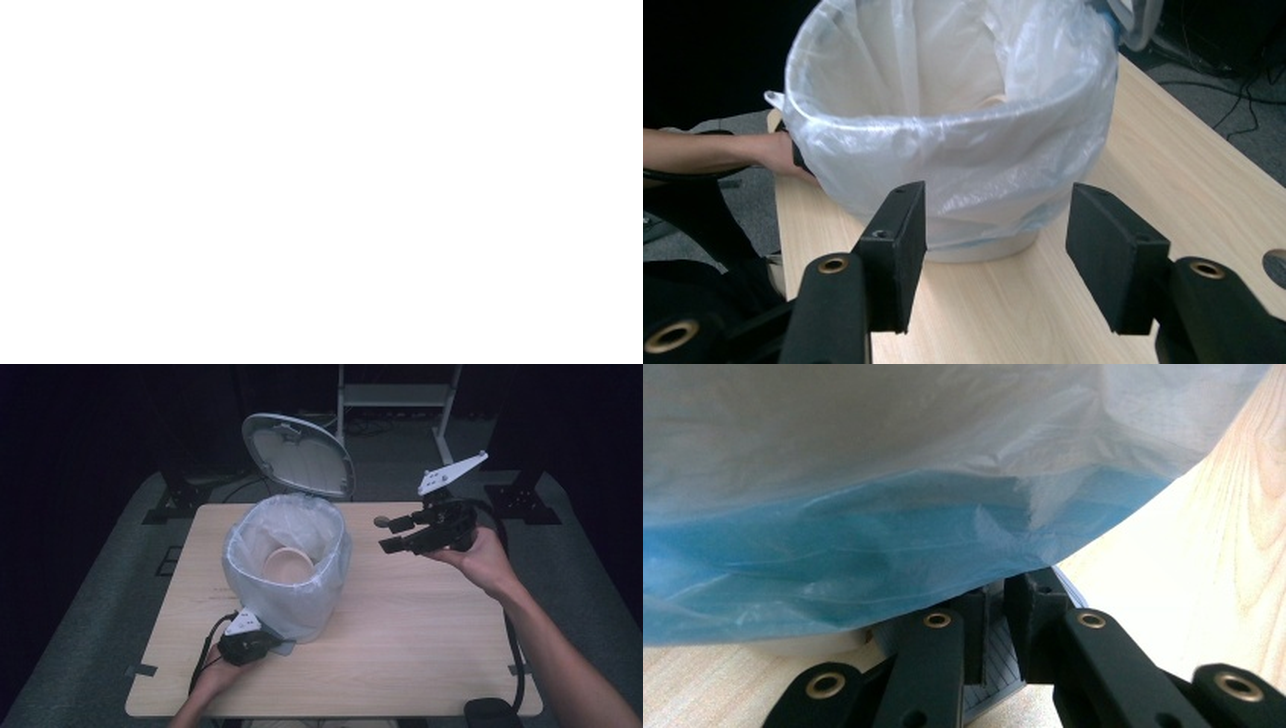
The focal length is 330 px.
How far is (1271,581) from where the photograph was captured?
0.456 feet

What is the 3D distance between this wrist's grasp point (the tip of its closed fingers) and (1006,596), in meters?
0.019

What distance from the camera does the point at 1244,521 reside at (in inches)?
6.30

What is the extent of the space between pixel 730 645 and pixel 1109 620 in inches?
4.54

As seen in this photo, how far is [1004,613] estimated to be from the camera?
98 millimetres

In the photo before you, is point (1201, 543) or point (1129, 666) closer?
point (1129, 666)

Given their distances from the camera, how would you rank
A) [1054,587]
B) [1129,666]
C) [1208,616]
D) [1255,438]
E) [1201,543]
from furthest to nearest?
[1255,438] → [1201,543] → [1208,616] → [1054,587] → [1129,666]

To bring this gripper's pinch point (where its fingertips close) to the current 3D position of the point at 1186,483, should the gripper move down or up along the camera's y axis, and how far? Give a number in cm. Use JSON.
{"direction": "up", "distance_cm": 4.1}

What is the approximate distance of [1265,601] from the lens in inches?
5.21

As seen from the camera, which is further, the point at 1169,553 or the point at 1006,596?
the point at 1169,553

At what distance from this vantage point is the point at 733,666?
0.103 meters

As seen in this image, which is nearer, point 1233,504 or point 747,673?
point 747,673

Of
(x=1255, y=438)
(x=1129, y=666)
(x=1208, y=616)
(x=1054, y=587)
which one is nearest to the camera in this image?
(x=1129, y=666)

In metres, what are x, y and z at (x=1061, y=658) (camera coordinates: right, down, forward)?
(0.021, 0.025, 0.073)

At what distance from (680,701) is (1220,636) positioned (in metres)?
0.181

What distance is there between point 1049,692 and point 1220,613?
8.6cm

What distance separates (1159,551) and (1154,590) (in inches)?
0.87

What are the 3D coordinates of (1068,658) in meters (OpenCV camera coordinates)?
(0.020, 0.022, 0.065)

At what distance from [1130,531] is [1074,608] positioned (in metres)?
0.094

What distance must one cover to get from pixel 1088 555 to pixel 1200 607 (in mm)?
46

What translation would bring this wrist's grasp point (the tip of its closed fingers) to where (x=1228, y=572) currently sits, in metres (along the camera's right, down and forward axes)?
(0.104, 0.004, 0.027)

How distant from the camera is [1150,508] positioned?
0.160 m

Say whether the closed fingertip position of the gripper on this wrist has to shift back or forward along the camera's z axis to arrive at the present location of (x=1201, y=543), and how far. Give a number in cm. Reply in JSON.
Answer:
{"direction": "forward", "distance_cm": 3.5}

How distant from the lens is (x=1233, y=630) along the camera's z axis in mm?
123

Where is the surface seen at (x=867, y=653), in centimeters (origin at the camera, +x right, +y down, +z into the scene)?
(-2.7, 3.1, 9.3)

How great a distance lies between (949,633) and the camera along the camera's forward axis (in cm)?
6.5

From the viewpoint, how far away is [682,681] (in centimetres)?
10.0
